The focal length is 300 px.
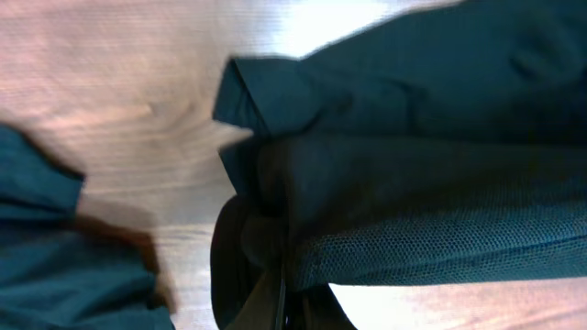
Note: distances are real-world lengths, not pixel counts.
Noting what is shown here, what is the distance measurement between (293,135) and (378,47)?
116 mm

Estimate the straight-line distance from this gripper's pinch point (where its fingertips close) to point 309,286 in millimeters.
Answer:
24

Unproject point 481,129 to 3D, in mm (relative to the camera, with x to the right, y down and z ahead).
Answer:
(193, -38, 307)

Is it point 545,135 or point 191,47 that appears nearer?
point 191,47

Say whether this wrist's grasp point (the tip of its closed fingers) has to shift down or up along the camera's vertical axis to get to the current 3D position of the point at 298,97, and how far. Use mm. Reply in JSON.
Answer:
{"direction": "up", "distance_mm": 98}

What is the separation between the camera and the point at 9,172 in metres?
0.250

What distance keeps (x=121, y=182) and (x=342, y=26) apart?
0.849 feet

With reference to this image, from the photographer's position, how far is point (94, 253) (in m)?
0.259

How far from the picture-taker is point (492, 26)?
28.8 cm

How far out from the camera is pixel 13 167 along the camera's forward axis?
0.250 m

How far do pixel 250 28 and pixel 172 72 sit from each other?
0.081 metres

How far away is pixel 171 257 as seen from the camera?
0.310 meters

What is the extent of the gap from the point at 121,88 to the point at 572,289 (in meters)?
0.573

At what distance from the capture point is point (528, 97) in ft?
1.005

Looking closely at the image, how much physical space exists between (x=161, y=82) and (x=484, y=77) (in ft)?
1.034

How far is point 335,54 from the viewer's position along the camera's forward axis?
0.920ft

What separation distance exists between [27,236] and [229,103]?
205mm

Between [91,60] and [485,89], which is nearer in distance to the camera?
[91,60]

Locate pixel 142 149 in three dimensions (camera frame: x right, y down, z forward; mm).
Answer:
(-145, -15, 282)

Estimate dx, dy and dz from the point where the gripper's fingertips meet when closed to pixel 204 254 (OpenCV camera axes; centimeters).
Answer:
(-9.4, 6.0, 21.8)

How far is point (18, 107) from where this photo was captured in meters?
0.263

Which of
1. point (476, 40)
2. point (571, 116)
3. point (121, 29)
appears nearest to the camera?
point (121, 29)

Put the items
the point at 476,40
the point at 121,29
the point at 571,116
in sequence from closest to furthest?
1. the point at 121,29
2. the point at 476,40
3. the point at 571,116

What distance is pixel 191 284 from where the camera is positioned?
0.320m

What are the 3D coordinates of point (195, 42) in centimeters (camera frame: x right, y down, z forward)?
(-8.9, -11.1, 26.7)

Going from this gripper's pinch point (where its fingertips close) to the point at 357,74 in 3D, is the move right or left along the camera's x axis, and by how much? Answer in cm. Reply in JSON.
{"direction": "right", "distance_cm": 6.1}
